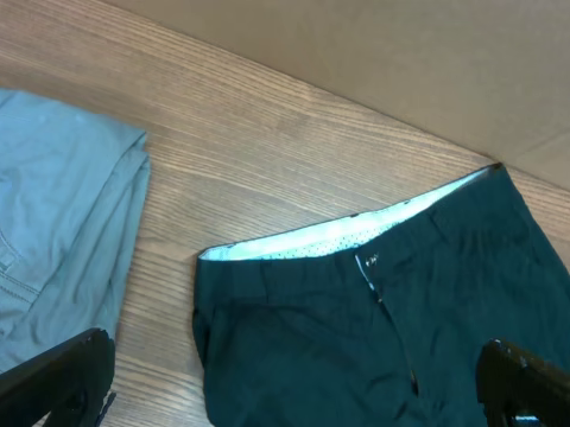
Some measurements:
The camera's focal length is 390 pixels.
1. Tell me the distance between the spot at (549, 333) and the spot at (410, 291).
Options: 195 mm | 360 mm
195 mm
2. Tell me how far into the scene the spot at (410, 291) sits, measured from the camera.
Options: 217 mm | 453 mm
453 mm
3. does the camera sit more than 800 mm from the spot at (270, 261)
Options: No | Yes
No
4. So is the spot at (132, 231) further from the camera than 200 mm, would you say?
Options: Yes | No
Yes
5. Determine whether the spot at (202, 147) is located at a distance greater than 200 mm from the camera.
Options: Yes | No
Yes
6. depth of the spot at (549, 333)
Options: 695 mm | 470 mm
470 mm
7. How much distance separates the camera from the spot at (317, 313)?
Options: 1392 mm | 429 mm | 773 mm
429 mm
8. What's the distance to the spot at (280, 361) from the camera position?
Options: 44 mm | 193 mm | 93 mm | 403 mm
403 mm
